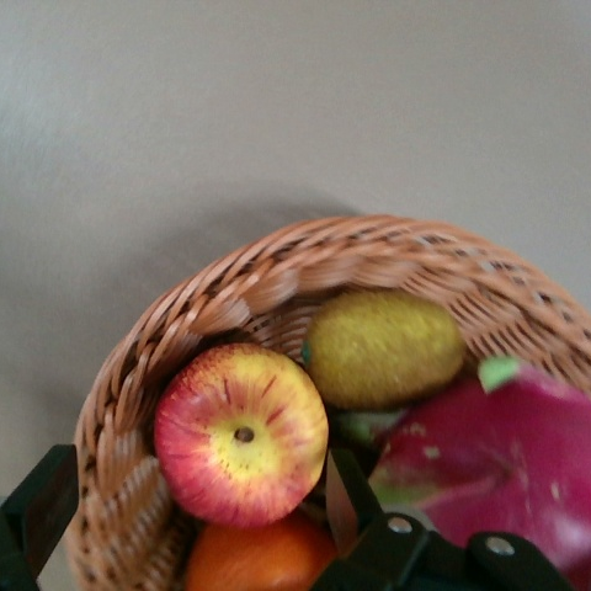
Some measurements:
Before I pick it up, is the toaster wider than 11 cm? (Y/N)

not in frame

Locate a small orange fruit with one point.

column 254, row 560

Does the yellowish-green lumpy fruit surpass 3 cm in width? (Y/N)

Y

